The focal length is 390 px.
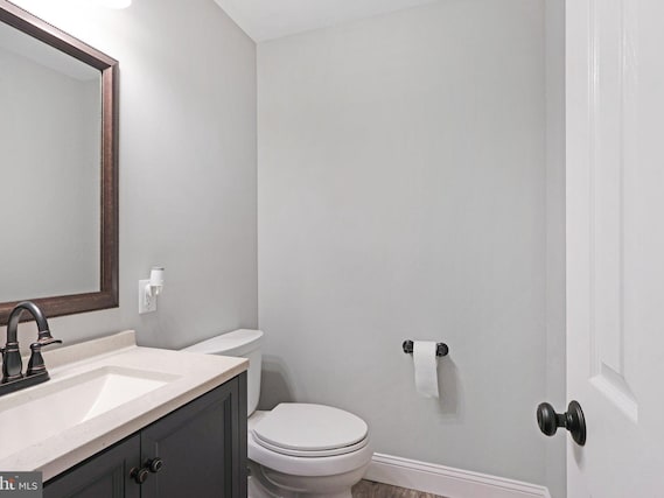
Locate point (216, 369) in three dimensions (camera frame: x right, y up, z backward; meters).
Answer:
(-0.34, -0.36, -1.15)

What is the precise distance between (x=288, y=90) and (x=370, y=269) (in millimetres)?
1122

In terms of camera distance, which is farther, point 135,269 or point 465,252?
point 465,252

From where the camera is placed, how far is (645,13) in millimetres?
435

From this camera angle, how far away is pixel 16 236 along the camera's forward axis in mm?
1126

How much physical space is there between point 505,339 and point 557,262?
1.55 ft

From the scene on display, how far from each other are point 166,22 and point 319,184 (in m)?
1.00

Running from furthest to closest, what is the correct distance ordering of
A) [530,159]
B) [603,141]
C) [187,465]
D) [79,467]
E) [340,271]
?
[340,271], [530,159], [187,465], [79,467], [603,141]

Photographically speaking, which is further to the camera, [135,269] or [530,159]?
[530,159]

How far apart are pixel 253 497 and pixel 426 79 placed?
218 centimetres

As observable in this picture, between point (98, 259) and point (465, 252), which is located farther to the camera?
point (465, 252)

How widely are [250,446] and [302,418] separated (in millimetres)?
260

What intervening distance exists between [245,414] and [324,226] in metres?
1.13

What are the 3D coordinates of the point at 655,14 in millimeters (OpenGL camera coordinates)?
(347, 251, -415)

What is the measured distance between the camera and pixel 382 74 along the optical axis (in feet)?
6.65

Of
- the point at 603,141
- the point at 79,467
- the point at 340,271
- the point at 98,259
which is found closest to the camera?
the point at 603,141

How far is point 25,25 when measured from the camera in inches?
44.1

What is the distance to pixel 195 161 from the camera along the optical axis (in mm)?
1775

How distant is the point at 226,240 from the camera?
2.00m

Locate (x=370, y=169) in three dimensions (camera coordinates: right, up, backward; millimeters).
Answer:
(203, 417, -2047)

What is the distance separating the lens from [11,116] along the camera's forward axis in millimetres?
1113

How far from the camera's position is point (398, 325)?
6.54 ft

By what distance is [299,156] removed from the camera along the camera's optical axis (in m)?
2.19
